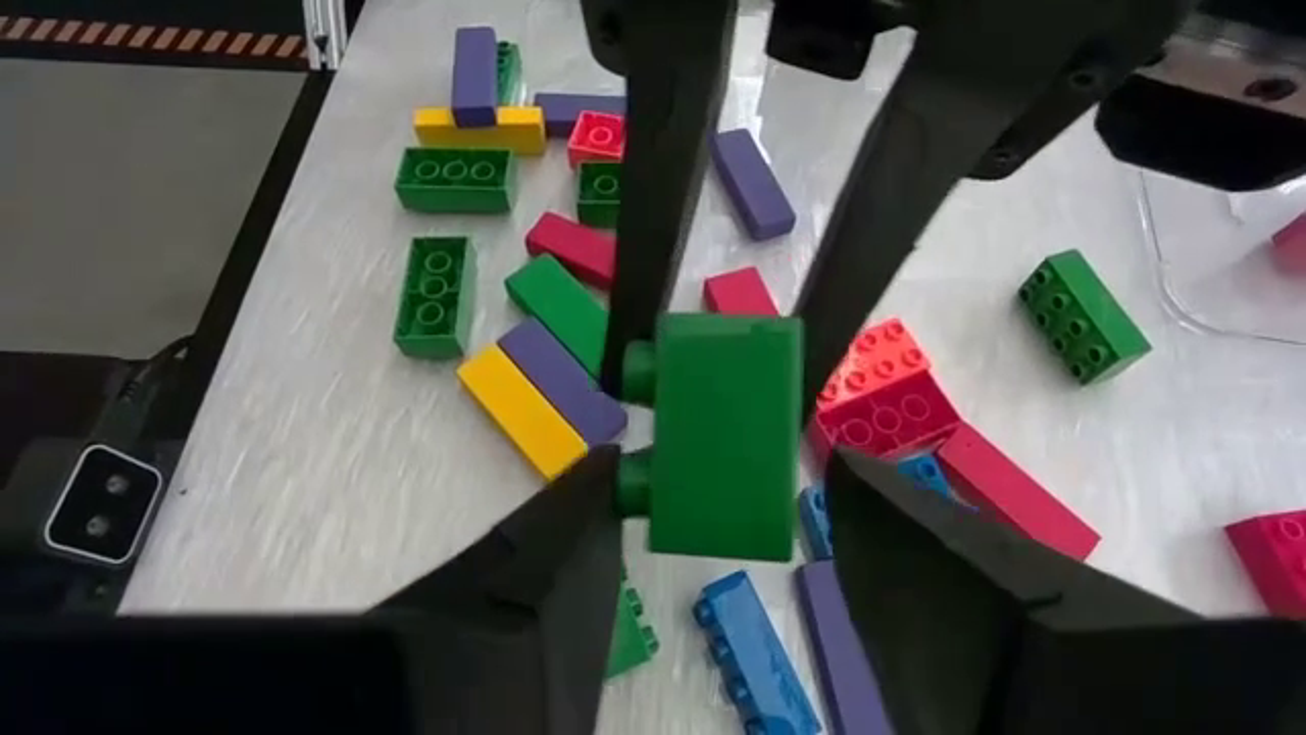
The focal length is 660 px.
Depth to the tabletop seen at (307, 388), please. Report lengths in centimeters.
It's 34.3 centimeters away.
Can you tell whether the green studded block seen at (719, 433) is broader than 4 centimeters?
no
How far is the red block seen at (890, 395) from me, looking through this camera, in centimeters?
Maybe 32.4 centimeters.
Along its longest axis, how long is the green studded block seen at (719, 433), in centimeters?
Around 3.4 centimeters long.
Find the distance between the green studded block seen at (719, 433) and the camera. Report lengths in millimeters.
About 92 millimeters from the camera.
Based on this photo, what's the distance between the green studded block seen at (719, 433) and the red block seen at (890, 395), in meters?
roughly 0.255 meters
